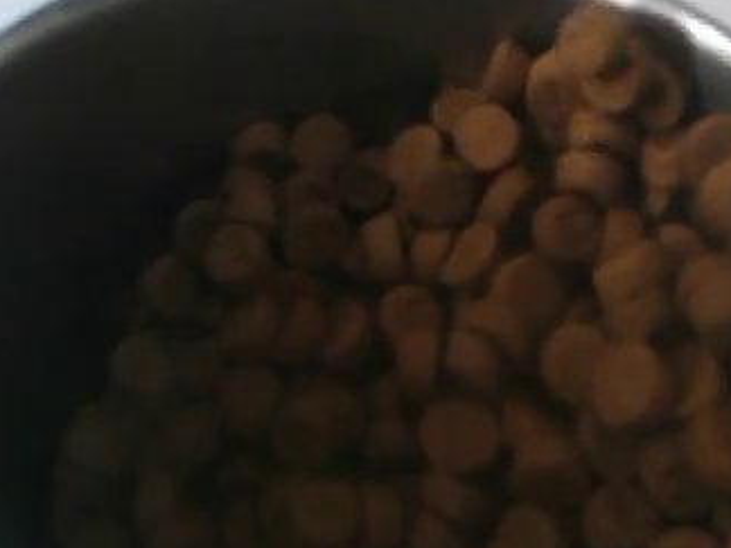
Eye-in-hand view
In this picture, how far from the camera is the spot at pixel (10, 506) (inches)? Return JSON.
Answer:
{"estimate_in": 4.0}
is the hasty tilt could spill kibble @ (529, 370) closer than 6 inches to the camera
Return JSON.
Answer:
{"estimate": true}
I'd like to know the distance between the spot at pixel (700, 418) and the hasty tilt could spill kibble @ (529, 370). Answer in inches. Return JSON.
Answer:
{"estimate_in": 0.7}
Quick one: depth of the spot at pixel (673, 476) (inches)? Return JSON.
Answer:
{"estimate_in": 3.9}
The spot at pixel (323, 3) to the full mug @ (393, 348), how far (inches)? Return JSON.
Answer:
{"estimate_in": 1.5}
Say how far the spot at pixel (673, 476) is from the spot at pixel (540, 343). Answer in inches. Return JSON.
Answer:
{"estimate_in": 0.7}
Could you tell me how far apart the spot at pixel (323, 522) and the spot at pixel (10, 506) really are (inches)? Return JSON.
Answer:
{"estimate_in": 1.1}
Report the depth value at the spot at pixel (700, 418). Answer in inches. Return JSON.
Answer:
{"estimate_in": 3.8}
